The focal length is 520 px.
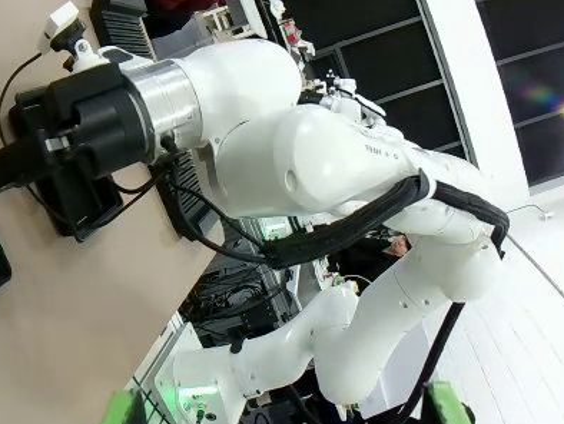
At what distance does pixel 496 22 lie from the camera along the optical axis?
15.744 feet

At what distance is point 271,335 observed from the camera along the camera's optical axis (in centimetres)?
99.9

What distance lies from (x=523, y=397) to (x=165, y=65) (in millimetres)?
3237

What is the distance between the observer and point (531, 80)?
192.02 inches

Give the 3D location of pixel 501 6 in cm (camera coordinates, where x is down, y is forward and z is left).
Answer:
(-214.6, 474.0, -226.1)

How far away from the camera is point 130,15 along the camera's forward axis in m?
0.945

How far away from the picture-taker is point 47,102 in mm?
404

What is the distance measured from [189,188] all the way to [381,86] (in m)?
4.625

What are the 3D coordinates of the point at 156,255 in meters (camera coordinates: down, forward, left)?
(0.070, 0.822, 0.204)

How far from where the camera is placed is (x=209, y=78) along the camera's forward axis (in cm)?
44.8

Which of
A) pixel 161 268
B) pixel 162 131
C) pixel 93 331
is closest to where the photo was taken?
pixel 162 131

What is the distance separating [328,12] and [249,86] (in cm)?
509.4

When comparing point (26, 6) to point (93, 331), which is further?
point (26, 6)

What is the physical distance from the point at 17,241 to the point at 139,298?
0.250 meters

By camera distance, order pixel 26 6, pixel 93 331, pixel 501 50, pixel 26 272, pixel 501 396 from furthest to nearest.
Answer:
pixel 501 50 → pixel 501 396 → pixel 26 6 → pixel 93 331 → pixel 26 272

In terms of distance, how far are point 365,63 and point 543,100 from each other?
193.8 centimetres

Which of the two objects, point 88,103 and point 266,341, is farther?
point 266,341

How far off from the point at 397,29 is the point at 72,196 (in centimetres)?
503.2

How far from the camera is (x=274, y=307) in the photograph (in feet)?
7.144

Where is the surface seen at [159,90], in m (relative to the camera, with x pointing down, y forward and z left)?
(-0.103, 0.421, 0.103)

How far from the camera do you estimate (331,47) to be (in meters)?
5.222

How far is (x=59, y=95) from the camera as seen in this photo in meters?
0.388

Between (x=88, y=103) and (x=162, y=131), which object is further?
(x=162, y=131)
